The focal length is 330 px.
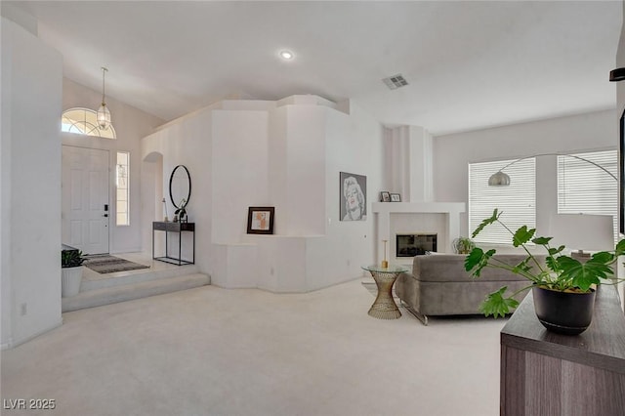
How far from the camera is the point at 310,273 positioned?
5078 mm

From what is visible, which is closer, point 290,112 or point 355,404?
point 355,404

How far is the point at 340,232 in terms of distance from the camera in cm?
559

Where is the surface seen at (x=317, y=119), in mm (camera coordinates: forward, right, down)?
(5262, 86, -1411)

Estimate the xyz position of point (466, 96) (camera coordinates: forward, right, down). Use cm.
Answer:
(532, 249, -181)

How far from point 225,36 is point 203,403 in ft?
13.9

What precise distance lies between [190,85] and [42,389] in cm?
498

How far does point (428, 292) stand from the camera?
359 centimetres

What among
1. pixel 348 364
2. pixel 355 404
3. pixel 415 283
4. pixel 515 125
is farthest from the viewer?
pixel 515 125

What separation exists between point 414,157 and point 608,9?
12.5 ft

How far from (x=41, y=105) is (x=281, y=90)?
3.38m

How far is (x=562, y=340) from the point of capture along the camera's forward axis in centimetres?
116

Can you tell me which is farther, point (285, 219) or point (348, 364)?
point (285, 219)

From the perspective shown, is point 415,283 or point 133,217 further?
point 133,217

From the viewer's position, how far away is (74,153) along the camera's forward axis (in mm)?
6672

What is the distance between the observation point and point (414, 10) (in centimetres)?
354

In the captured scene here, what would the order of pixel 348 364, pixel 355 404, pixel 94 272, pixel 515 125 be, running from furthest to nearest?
1. pixel 515 125
2. pixel 94 272
3. pixel 348 364
4. pixel 355 404

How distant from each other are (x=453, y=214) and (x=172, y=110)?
6.34 meters

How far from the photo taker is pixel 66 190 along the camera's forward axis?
6.56 metres

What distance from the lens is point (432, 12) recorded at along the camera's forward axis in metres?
3.54

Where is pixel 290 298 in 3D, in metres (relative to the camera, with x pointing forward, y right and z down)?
(4.69, -0.31, 1.29)

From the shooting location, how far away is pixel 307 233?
522 centimetres

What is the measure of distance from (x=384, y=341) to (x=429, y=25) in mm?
3458
